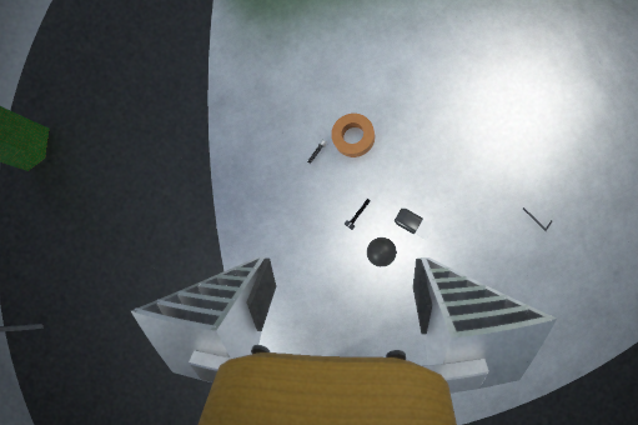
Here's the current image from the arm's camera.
What's the spacing between the jaw tips and the hex key? ~37.3 cm
Which way, and how far, should the hand shift sideways to be centered on the bolt @ column 317, row 150? left 5.8 cm
How far the fingers are from the bolt @ column 357, row 214? ~28.7 cm
Which one is less far from the gripper tips: the roll of tape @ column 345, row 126 or the ball? the ball
The plug, left or right of the fingertips, and how much? right 7.5 cm
